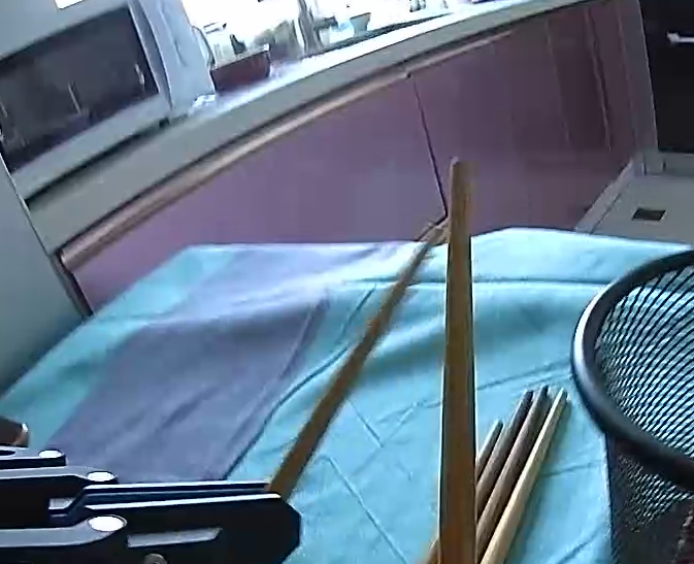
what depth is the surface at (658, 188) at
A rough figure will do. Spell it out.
Two thousand one hundred fifty-four millimetres.

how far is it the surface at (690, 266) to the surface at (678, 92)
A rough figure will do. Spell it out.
Two thousand three hundred thirty-three millimetres.

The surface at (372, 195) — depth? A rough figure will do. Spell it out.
One thousand ninety-one millimetres.

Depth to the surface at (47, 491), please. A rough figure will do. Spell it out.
One hundred forty-nine millimetres.

